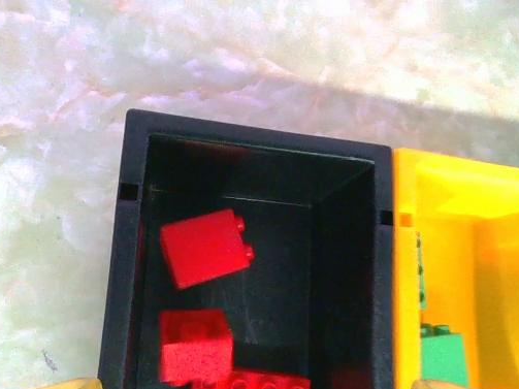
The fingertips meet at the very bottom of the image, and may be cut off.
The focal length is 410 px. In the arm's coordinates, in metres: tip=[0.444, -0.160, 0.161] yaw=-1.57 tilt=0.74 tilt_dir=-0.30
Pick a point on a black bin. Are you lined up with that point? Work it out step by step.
Black bin: at (125, 258)
Where the gripper would land, going straight down: (204, 350)
Offset right in the picture ≈ -0.035 m
Offset up in the picture ≈ 0.035 m
Picture right, in the arm's axes = (cos(yaw), sin(yaw)) = (cos(-1.57), sin(-1.57)) = (0.001, -1.000)
Picture up, in the arm's axes = (-sin(yaw), cos(yaw)) = (1.000, 0.001)
Move = offset right * picture right + offset up * picture up = -0.035 * (0.001, -1.000) + 0.035 * (1.000, 0.001) = (0.035, 0.035) m
New position = tip + move = (0.444, -0.160) + (0.035, 0.035) = (0.479, -0.125) m
Length of the move = sqrt(0.035^2 + 0.035^2) = 0.049 m
Lined up (within 0.02 m)? 0.049 >= 0.02, so no
